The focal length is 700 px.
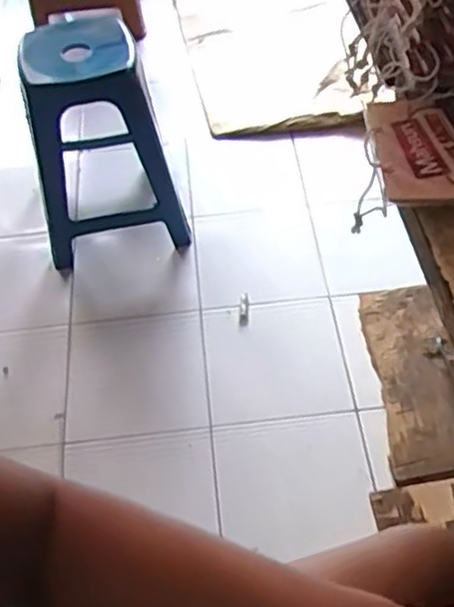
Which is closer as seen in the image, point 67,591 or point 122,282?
point 67,591

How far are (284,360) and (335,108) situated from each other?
0.883 meters

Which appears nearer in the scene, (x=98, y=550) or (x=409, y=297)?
(x=98, y=550)

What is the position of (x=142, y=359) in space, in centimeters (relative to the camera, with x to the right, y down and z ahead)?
(-19.4, 12.9, 160.7)

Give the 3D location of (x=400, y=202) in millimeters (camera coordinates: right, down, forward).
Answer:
(134, -78, 536)

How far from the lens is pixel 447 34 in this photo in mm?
576

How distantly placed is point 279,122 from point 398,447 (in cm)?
108.2

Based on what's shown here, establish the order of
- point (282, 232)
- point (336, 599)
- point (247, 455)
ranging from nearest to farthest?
point (336, 599)
point (247, 455)
point (282, 232)

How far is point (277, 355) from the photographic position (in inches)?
62.29

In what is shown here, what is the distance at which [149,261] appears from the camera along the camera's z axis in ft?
5.913

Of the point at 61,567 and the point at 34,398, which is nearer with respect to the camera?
the point at 61,567

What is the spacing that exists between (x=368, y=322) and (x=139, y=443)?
58.5cm

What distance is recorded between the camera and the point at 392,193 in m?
0.539

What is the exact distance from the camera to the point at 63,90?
1467mm

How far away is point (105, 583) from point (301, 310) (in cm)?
122.9

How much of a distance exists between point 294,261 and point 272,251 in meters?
0.067

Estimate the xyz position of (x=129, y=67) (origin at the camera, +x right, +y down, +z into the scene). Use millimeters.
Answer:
(-204, -493, 1461)

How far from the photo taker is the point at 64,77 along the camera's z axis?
146.0 centimetres

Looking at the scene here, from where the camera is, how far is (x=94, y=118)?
1.842 m

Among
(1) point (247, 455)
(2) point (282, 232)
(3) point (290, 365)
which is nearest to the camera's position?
(1) point (247, 455)

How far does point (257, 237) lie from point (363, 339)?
0.402m

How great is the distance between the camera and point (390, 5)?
641mm

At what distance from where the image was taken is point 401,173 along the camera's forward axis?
1.778 ft
